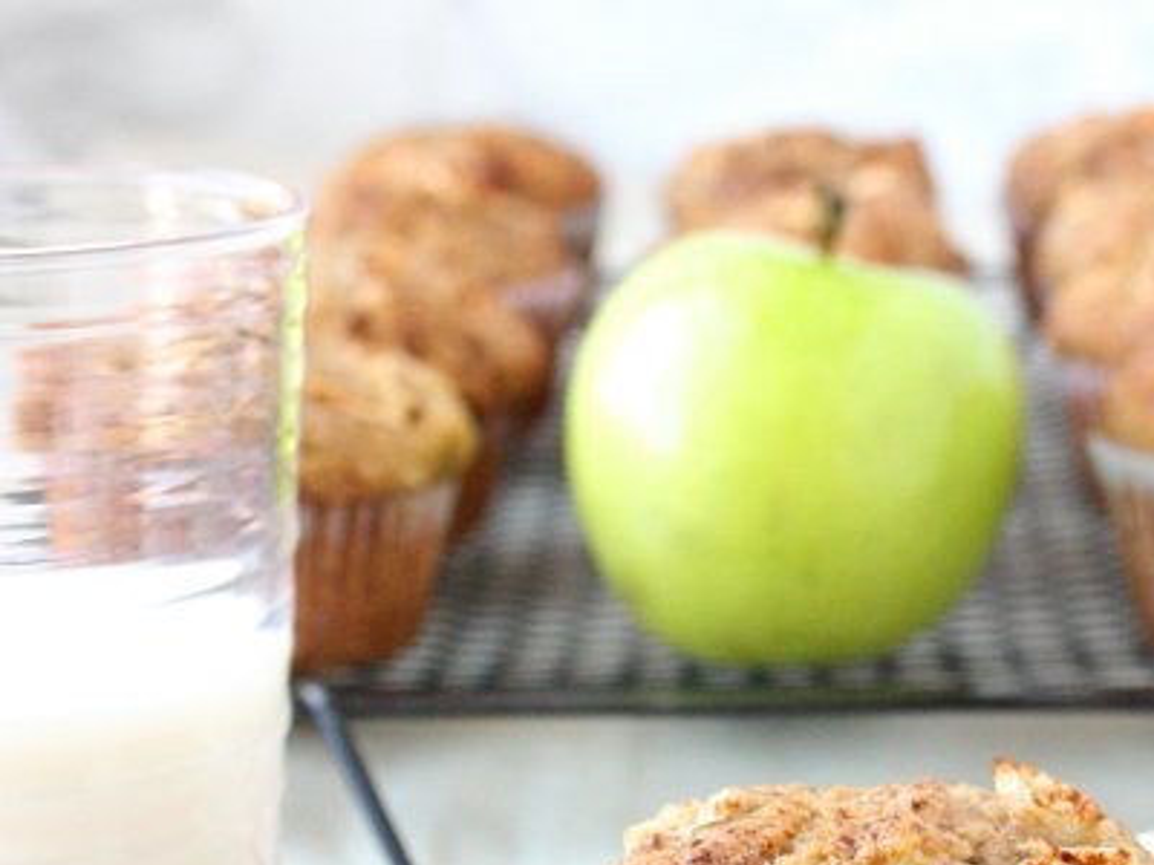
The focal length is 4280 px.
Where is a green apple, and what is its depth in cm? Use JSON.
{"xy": [791, 445], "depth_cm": 73.5}
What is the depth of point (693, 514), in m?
0.746
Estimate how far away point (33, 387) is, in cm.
53.3
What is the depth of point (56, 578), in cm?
53.9
